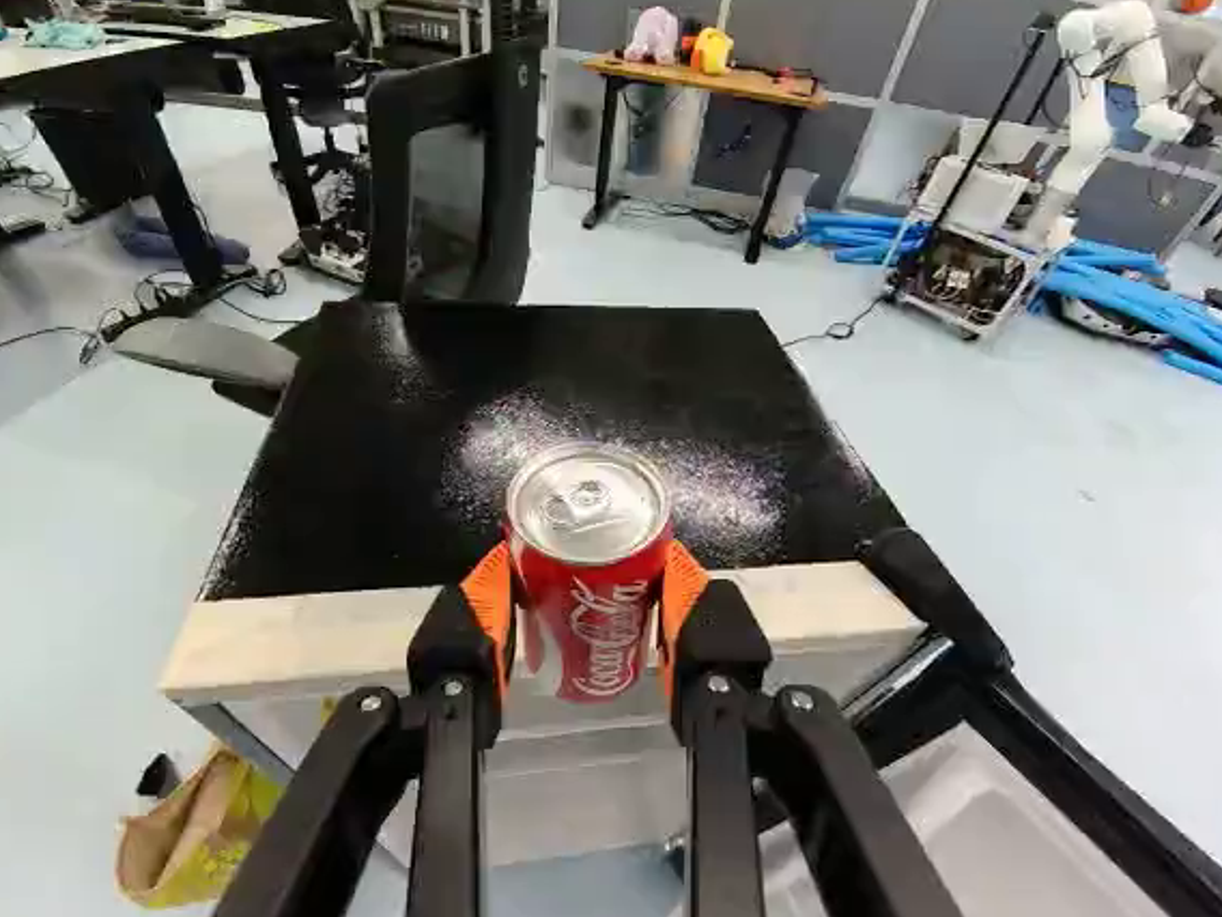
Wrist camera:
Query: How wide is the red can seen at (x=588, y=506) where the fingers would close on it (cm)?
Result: approximately 4.8 centimetres
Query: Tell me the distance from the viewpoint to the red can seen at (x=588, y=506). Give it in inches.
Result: approximately 7.1 inches
